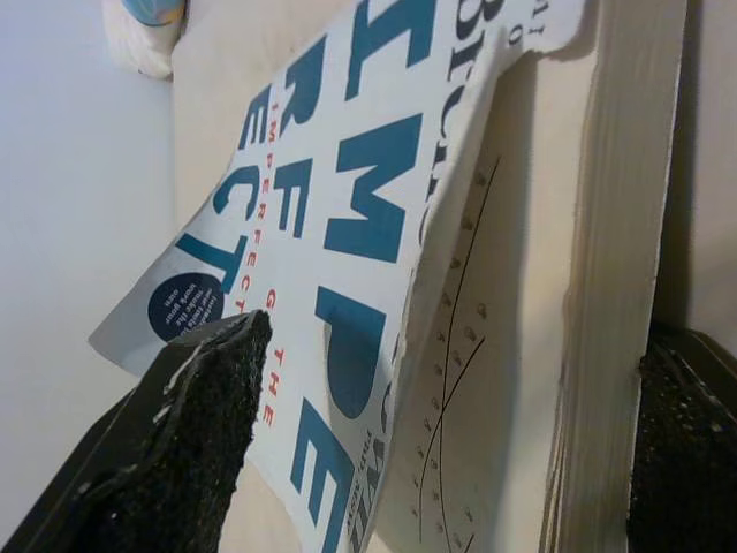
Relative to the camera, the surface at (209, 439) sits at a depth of 2.9 inches.
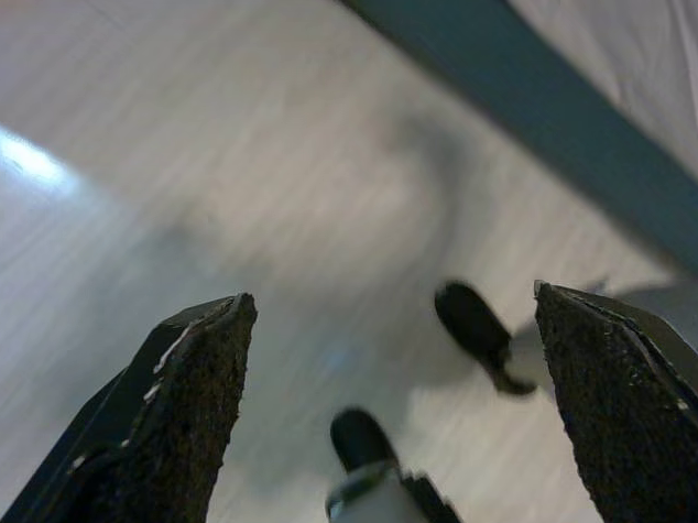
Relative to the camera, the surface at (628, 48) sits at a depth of 16.7 inches.
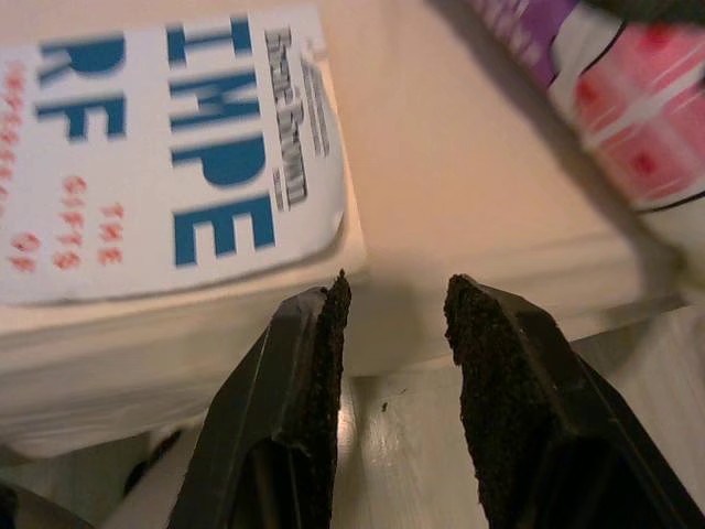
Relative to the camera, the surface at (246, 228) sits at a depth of 7.0 inches.
